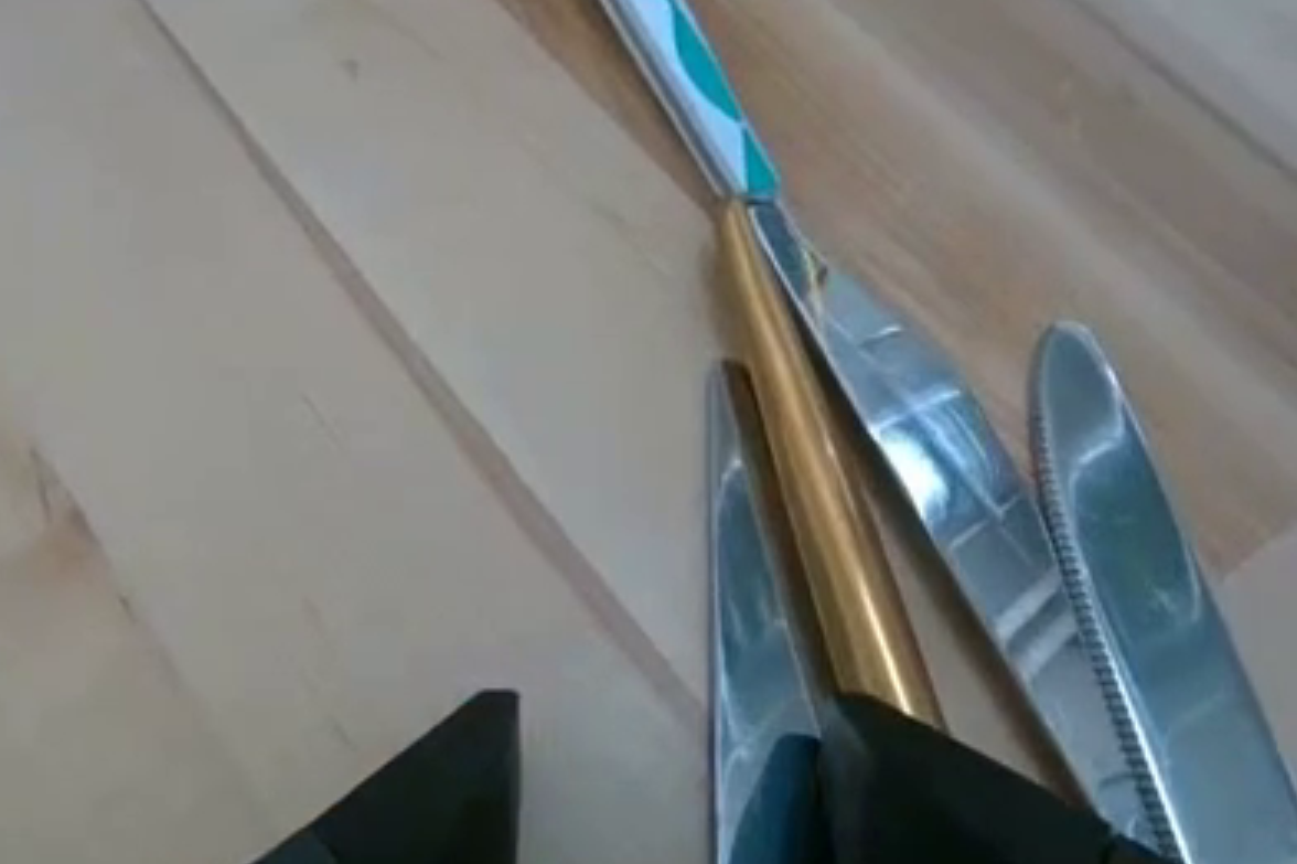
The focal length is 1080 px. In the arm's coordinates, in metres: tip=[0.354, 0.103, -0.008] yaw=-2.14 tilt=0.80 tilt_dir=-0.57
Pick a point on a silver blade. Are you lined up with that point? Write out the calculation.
Silver blade: pixel (1182, 703)
Going straight down, the gripper lands at: (675, 752)
Gap right in the image ≈ 0.055 m
Gap up in the image ≈ 0.005 m
Image right, in the arm's axes = (cos(yaw), sin(yaw)) = (cos(-2.14), sin(-2.14)) = (-0.539, -0.842)
Image up, in the arm's axes = (-sin(yaw), cos(yaw)) = (0.842, -0.539)
Move = gap right · image right + gap up · image up = 0.055 · (-0.539, -0.842) + 0.005 · (0.842, -0.539) = (-0.025, -0.049) m
Target = tip + move = (0.354, 0.103) + (-0.025, -0.049) = (0.329, 0.054) m
Length of the move = √((-0.025)² + (-0.049)²) = 0.055 m
Lined up (within 0.02 m)? 0.055 ≥ 0.02, so no
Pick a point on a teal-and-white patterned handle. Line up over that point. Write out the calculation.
Teal-and-white patterned handle: pixel (653, 24)
Going straight down, the gripper lands at: (675, 752)
Gap right in the image ≈ 0.001 m
Gap up in the image ≈ 0.104 m
Image right, in the arm's axes = (cos(yaw), sin(yaw)) = (cos(-2.14), sin(-2.14)) = (-0.539, -0.842)
Image up, in the arm's axes = (-sin(yaw), cos(yaw)) = (0.842, -0.539)
Move = gap right · image right + gap up · image up = 0.001 · (-0.539, -0.842) + 0.104 · (0.842, -0.539) = (0.087, -0.057) m
Target = tip + move = (0.354, 0.103) + (0.087, -0.057) = (0.441, 0.046) m
Length of the move = √(0.087² + (-0.057)²) = 0.104 m
Lined up already (within 0.02 m)? 0.104 ≥ 0.02, so no
